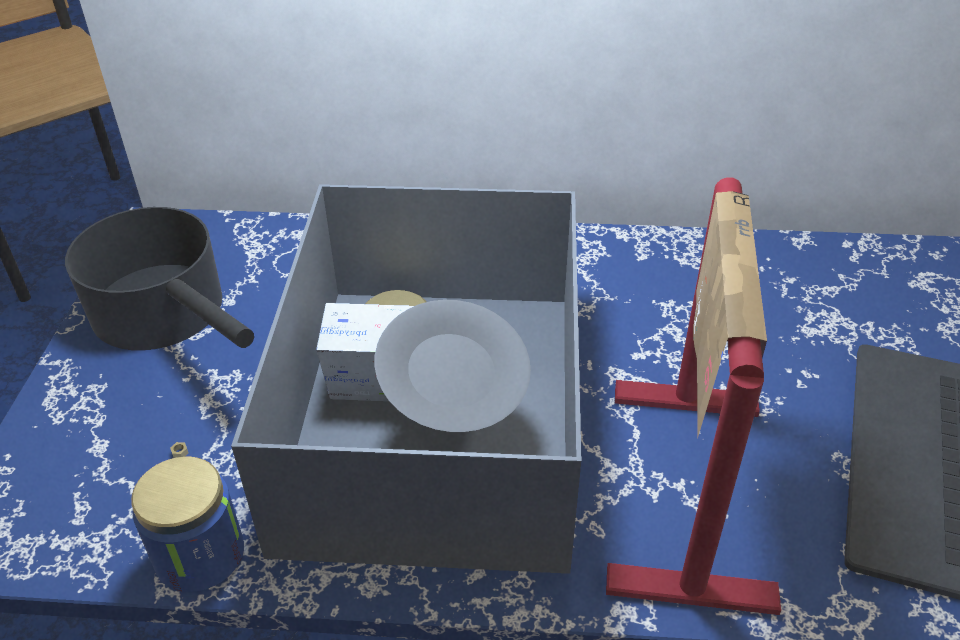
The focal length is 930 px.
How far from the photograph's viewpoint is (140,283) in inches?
48.28

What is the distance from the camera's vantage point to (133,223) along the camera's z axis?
3.949 ft

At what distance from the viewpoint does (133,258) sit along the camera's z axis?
123.3 cm

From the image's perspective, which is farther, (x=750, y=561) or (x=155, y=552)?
(x=750, y=561)

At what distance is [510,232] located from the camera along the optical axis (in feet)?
3.685

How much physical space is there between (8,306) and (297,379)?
5.254 feet

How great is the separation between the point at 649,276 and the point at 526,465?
50.8 cm

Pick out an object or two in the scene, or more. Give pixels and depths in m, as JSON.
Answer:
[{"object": "jar", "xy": [187, 523], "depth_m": 0.824}]

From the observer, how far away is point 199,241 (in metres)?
1.205

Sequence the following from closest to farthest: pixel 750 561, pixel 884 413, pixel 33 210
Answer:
pixel 750 561
pixel 884 413
pixel 33 210

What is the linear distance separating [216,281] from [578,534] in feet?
1.834

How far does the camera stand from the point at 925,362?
3.583ft

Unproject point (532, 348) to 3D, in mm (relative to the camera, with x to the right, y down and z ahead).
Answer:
(64, 34, 1129)

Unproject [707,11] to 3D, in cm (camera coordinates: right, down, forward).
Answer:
(28.3, -38.3, 116.0)

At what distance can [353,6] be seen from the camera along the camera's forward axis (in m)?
1.189

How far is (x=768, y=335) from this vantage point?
1.146m

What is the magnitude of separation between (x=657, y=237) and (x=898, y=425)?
416 millimetres
